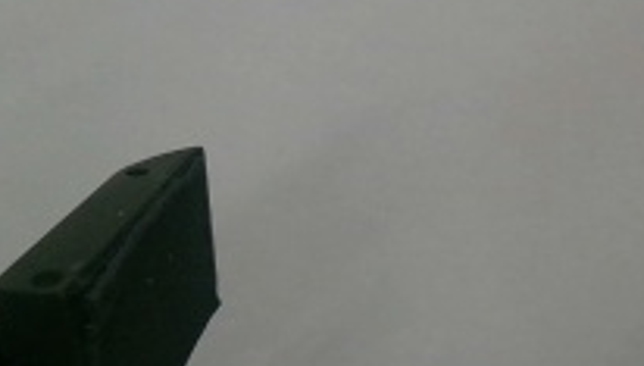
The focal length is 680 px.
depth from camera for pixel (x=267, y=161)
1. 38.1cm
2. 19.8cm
2.
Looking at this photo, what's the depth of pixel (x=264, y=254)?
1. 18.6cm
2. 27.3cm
1.
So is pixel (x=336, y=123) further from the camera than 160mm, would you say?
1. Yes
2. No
1.
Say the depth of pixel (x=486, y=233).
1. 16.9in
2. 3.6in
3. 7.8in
3.
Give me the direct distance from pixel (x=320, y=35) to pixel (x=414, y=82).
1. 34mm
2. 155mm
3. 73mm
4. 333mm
1.
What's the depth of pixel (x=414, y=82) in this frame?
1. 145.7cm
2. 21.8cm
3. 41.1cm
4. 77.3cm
2.
